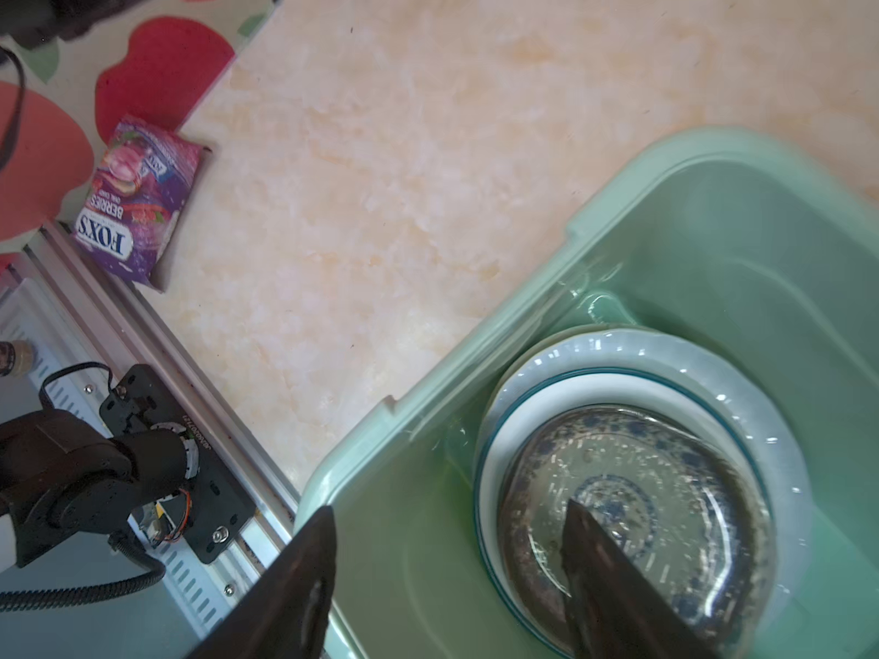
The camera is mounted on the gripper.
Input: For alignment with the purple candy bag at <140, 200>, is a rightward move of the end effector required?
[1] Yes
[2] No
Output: [2] No
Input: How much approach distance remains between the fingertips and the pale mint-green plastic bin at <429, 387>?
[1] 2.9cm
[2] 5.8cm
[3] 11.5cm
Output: [2] 5.8cm
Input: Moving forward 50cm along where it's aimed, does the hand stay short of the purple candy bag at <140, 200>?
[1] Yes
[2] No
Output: [2] No
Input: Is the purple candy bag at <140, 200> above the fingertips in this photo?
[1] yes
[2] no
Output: [1] yes
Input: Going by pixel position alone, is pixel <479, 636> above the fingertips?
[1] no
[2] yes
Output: [1] no
